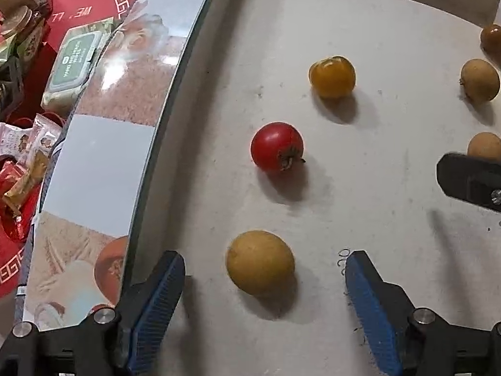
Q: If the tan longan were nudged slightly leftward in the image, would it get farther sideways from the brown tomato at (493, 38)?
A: yes
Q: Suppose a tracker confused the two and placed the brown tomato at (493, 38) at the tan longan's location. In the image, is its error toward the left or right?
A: left
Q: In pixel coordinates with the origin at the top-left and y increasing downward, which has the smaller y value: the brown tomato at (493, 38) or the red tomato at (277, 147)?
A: the brown tomato
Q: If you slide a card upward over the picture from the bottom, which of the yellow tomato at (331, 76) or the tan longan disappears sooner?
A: the tan longan
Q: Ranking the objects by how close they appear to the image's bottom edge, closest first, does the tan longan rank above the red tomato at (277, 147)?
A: yes
